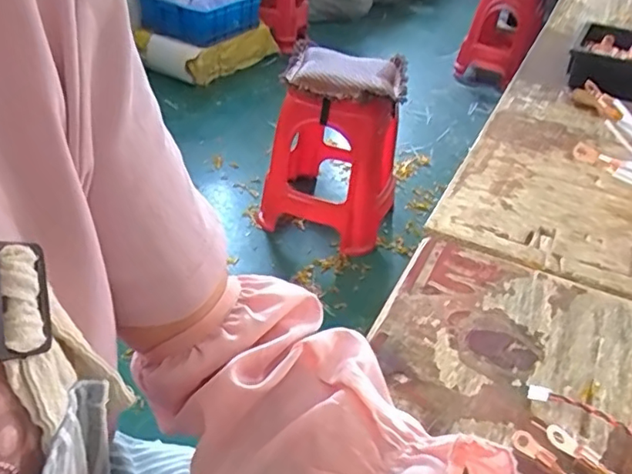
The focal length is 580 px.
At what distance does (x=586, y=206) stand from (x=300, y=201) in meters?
1.233

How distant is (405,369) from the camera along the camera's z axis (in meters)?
0.401

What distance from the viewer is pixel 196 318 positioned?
0.306 metres

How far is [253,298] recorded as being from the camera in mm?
320

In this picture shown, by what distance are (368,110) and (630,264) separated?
1.107m

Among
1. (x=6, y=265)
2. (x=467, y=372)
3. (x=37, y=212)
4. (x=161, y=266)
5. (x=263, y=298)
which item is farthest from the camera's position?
(x=467, y=372)

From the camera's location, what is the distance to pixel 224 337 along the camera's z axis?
0.299 m

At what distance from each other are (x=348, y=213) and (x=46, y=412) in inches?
63.21

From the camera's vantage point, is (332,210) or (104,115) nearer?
(104,115)

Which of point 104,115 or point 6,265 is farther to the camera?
point 104,115

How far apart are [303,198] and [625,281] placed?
4.376 ft

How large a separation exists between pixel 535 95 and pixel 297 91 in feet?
2.691

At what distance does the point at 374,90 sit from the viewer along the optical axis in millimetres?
1554

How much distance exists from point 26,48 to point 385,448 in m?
0.213

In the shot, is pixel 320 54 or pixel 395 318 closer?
pixel 395 318

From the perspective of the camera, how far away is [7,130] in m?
0.191

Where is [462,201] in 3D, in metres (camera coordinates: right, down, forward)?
(0.151, -0.037, 0.595)

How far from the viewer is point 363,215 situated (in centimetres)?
183.0

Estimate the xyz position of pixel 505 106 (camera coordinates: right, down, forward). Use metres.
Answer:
(0.279, -0.193, 0.852)

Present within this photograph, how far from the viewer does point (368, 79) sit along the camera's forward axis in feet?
5.632

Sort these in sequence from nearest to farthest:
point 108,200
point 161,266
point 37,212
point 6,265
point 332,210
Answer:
point 6,265, point 37,212, point 108,200, point 161,266, point 332,210

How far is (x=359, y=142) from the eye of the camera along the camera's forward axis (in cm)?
161.6

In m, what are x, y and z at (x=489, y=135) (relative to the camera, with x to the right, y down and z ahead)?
(0.226, -0.132, 0.751)
